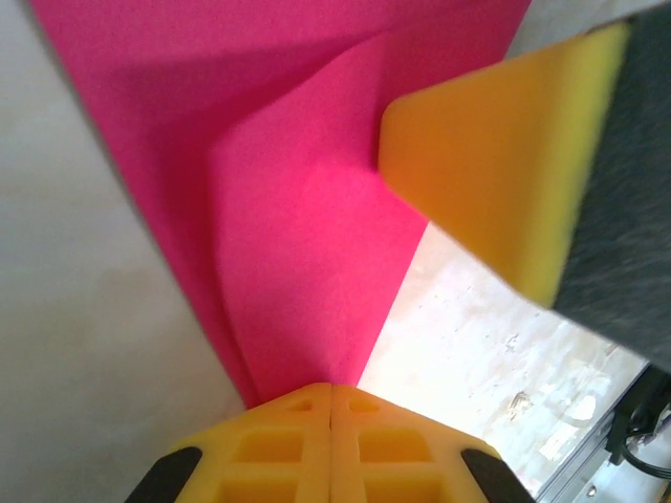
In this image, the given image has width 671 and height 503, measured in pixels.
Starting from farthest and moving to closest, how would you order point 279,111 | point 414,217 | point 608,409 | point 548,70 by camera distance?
point 608,409 > point 414,217 > point 279,111 > point 548,70

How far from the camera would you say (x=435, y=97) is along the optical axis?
2.39 inches

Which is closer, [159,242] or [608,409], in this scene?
[159,242]

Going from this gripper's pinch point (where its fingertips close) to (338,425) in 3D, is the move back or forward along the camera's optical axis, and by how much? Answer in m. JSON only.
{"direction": "back", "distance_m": 0.023}

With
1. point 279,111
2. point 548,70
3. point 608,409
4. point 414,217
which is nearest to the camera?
point 548,70

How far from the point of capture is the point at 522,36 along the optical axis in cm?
9.5

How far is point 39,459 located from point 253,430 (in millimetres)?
33

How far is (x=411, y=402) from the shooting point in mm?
121

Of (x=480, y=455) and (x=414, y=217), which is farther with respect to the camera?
(x=414, y=217)

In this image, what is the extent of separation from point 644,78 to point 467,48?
0.170 feet

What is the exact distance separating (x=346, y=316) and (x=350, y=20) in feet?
0.186

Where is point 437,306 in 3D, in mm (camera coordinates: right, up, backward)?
(29, -14, -112)

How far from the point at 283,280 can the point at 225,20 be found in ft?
0.139

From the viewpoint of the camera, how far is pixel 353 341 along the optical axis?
0.094m

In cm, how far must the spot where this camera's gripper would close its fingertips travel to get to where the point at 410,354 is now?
2.9

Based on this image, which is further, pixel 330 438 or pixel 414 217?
pixel 414 217

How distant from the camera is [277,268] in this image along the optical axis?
2.95 inches

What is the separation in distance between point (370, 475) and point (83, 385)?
4.5 cm

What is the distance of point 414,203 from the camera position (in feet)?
0.228

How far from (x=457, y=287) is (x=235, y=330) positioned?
0.066 metres

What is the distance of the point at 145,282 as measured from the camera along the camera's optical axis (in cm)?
6.3

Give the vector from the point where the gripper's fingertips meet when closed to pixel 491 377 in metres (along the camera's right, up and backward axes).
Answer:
(0.057, -0.010, -0.053)

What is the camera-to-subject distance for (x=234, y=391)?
81 mm

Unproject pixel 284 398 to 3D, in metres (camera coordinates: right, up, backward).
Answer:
(-0.009, -0.029, -0.082)

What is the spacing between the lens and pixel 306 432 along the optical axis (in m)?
0.069

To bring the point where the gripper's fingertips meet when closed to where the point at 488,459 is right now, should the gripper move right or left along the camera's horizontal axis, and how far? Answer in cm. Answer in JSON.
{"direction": "right", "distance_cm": 2.3}

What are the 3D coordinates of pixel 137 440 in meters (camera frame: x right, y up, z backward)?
(-0.034, -0.033, -0.072)
